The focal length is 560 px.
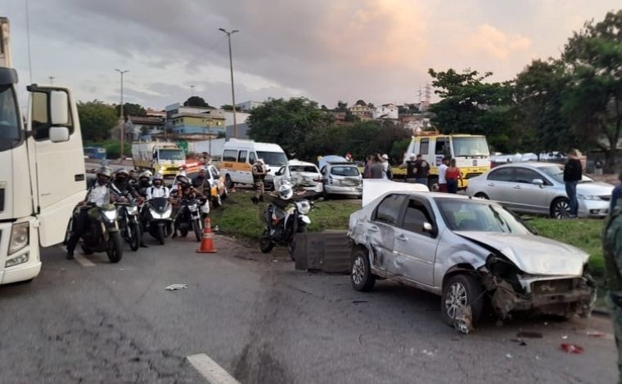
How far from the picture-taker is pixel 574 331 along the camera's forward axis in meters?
6.30

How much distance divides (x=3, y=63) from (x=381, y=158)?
47.7ft

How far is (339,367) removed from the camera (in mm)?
5062

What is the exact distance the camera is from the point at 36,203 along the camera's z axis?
25.1ft

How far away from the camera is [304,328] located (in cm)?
635

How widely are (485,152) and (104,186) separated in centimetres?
1566

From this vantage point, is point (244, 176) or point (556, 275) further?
point (244, 176)

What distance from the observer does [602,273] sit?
8.30m

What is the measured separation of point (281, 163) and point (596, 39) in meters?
23.7

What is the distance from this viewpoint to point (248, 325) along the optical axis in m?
6.45

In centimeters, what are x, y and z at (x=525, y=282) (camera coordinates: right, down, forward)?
(229, 97, 595)

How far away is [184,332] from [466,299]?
123 inches

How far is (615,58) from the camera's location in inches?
1357

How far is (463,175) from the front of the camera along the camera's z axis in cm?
2138

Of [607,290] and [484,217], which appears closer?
[607,290]

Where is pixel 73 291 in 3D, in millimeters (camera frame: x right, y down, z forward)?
(-3477, 1454, 8141)

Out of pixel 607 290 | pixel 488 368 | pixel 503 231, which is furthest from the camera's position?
pixel 503 231

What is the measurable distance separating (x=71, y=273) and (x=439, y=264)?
632 centimetres

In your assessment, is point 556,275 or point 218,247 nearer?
point 556,275

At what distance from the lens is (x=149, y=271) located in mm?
9750

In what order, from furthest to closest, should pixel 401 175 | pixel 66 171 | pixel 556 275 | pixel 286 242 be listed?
pixel 401 175 → pixel 286 242 → pixel 66 171 → pixel 556 275

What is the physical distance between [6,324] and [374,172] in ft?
43.1

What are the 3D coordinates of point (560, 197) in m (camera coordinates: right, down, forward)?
(6.09, 0.13, 13.60)
